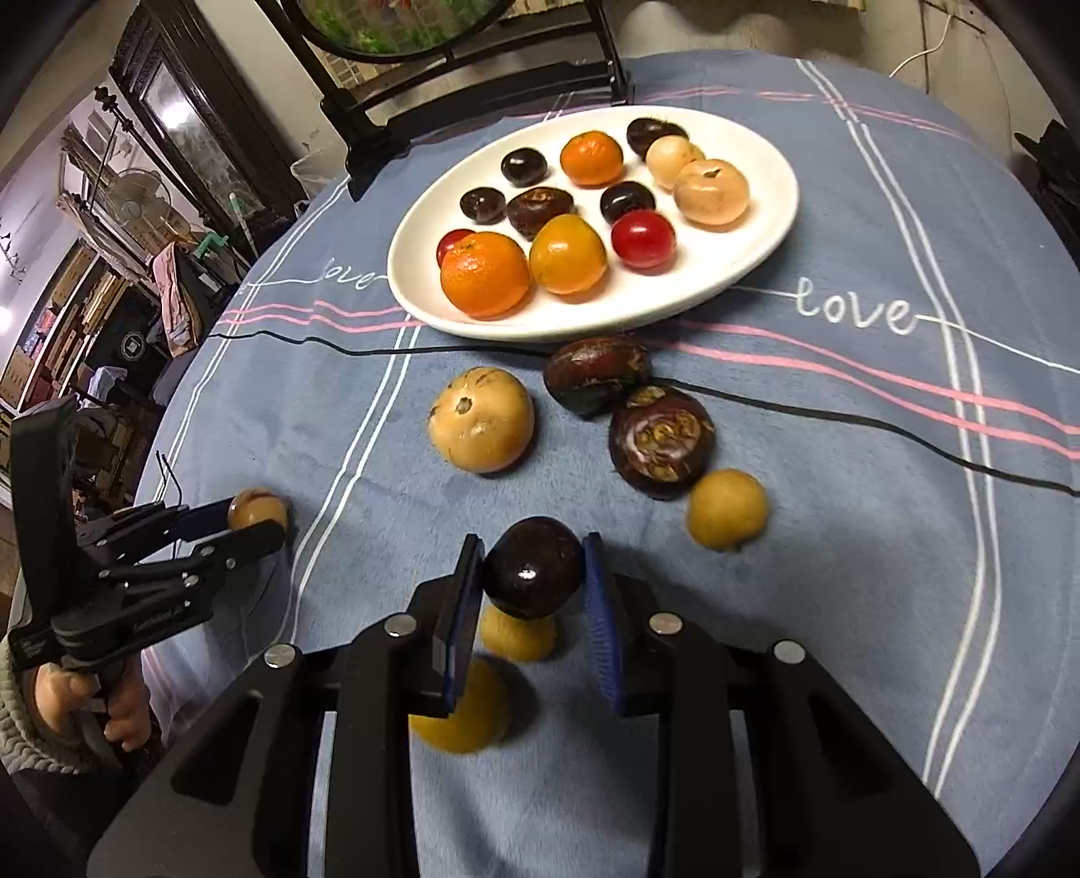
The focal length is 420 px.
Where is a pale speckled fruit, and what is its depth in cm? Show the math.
Position in the image: (481, 419)
Edge pixels: (449, 461), (519, 381)
Apparent size = √((519 − 449)² + (461 − 381)²) = 106 px
Actual size ≈ 4.4 cm
Depth = focal length × actual size ÷ apparent size = 420 × 4.4 ÷ 106 = 17.4 cm
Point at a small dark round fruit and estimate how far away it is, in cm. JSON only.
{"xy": [532, 567], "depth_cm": 11.1}
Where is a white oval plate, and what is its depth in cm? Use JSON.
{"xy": [720, 250], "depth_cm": 18.4}
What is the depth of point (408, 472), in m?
0.20
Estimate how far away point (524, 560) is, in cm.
11.2
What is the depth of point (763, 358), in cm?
15.6
